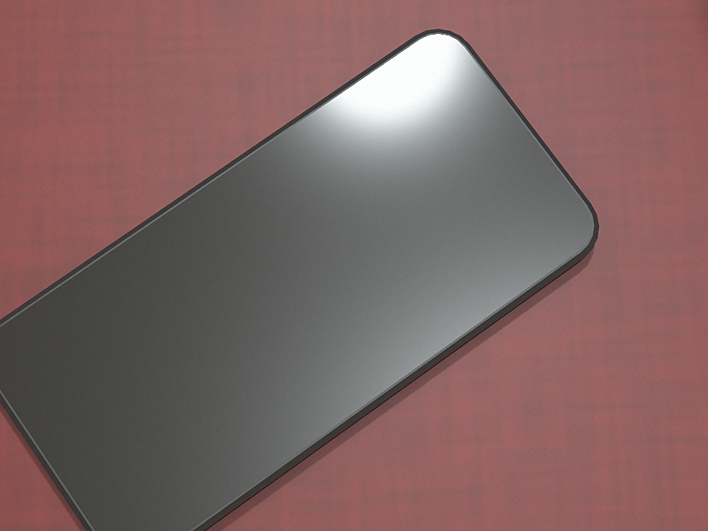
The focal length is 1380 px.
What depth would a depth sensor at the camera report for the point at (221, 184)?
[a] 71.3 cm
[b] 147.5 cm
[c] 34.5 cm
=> c
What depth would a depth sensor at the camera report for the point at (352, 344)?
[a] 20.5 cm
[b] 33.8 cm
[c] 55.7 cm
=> b
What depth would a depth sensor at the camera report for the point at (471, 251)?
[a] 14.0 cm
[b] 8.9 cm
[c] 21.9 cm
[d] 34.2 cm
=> d
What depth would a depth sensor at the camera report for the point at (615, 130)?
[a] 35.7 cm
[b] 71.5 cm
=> a
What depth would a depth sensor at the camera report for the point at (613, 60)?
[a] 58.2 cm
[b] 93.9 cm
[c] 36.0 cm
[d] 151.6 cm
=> c
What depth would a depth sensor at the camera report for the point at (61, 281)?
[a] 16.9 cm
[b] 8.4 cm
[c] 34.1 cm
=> c
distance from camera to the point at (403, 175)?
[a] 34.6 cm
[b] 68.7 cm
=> a
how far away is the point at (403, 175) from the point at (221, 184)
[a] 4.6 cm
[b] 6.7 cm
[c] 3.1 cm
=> a
